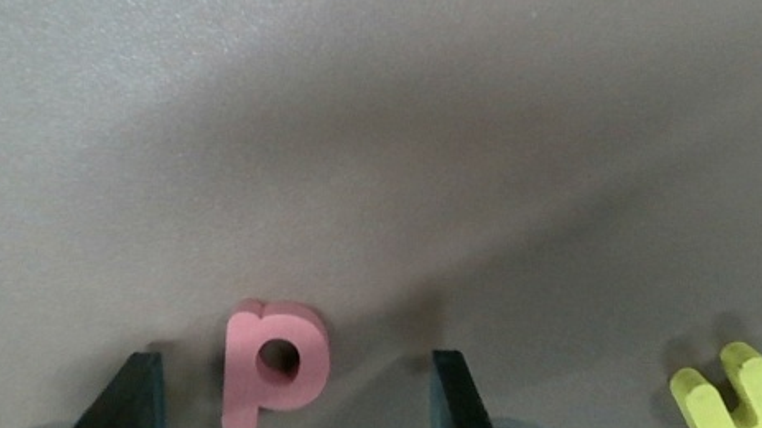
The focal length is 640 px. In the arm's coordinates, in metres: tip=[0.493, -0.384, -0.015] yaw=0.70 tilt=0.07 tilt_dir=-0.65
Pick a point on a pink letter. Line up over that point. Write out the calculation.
Pink letter: at (255, 386)
Where the gripper would land: (295, 378)
Error right in the image ≈ -0.008 m
Error up in the image ≈ 0.004 m
Image right, in the arm's axes = (cos(yaw), sin(yaw)) = (cos(0.70), sin(0.70)) = (0.765, 0.644)
Image up, in the arm's axes = (-sin(yaw), cos(yaw)) = (-0.644, 0.765)
Move = error right × image right + error up × image up = -0.008 × (0.765, 0.644) + 0.004 × (-0.644, 0.765) = (-0.009, -0.002) m
Goal = tip + move = (0.493, -0.384) + (-0.009, -0.002) = (0.484, -0.386) m
Distance to move = √((-0.009)² + (-0.002)²) = 0.009 m
Lined up before the move (within 0.02 m)? 0.009 < 0.02, so yes
